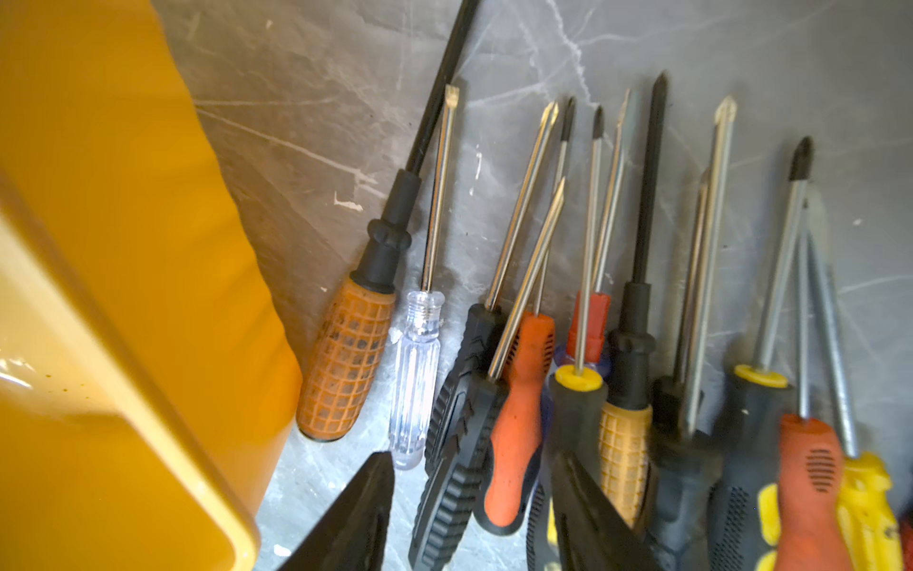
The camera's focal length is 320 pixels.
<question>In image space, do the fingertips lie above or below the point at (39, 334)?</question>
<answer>below</answer>
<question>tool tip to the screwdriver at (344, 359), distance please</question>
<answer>about 5.8 centimeters</answer>
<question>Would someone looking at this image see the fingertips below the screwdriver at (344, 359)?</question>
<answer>yes</answer>
